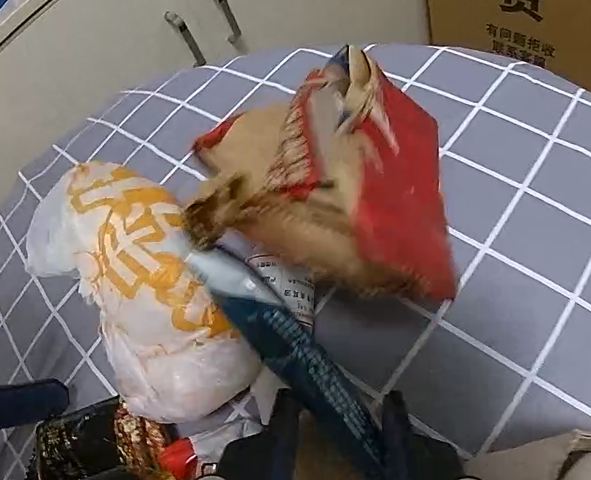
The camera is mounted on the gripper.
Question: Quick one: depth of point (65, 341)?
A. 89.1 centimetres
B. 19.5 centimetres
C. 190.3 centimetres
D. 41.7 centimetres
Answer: B

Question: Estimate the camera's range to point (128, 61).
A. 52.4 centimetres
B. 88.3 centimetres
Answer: A

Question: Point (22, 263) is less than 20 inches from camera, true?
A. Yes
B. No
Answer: A

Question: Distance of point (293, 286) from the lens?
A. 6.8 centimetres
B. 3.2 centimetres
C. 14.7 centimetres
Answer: C

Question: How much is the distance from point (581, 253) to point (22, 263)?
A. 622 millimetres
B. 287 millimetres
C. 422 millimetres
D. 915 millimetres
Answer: B

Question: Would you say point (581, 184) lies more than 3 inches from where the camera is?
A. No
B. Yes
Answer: B

